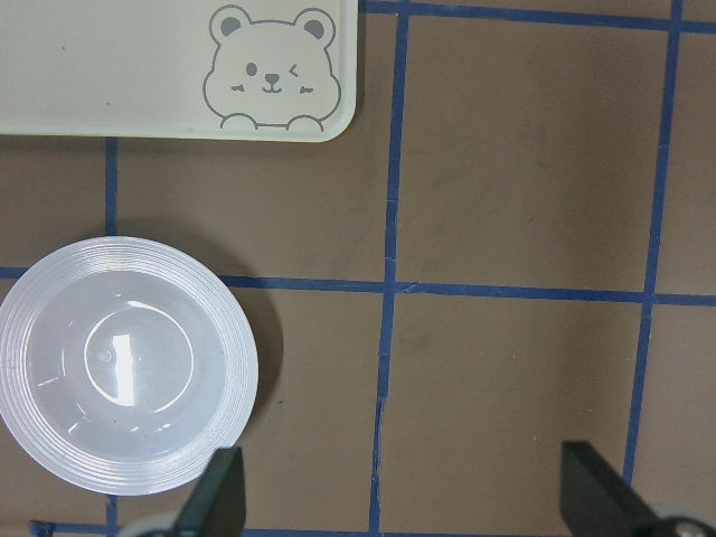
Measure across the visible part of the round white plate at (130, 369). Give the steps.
Actual size ≈ 22.7 cm
Edges: (128, 237), (128, 495)
Size in the image = 495 - 237 = 258 px
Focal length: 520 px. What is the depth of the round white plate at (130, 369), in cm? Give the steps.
Distance = focal length × actual size / size in the image = 520 × 22.7 / 258 = 45.8 cm
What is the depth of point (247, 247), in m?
0.458
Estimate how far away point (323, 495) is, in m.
0.486
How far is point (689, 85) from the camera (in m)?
0.454
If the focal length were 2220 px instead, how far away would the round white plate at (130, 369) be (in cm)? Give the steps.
Distance = focal length × actual size / size in the image = 2220 × 22.7 / 258 = 195.3 cm
